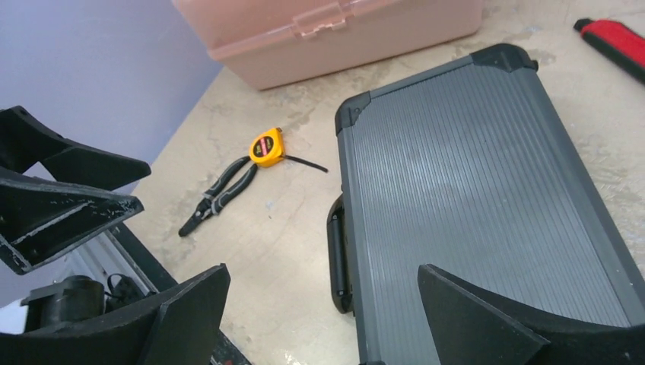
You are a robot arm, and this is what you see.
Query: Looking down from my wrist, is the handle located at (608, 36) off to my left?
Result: no
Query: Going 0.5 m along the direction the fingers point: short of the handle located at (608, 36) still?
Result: no
